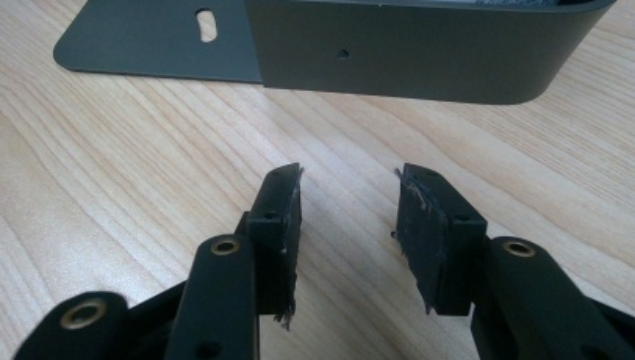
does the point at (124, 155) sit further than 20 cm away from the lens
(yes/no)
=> no
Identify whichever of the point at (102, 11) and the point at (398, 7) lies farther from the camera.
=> the point at (102, 11)
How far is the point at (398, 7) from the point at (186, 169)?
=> around 9.0 cm
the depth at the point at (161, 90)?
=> around 14.3 cm
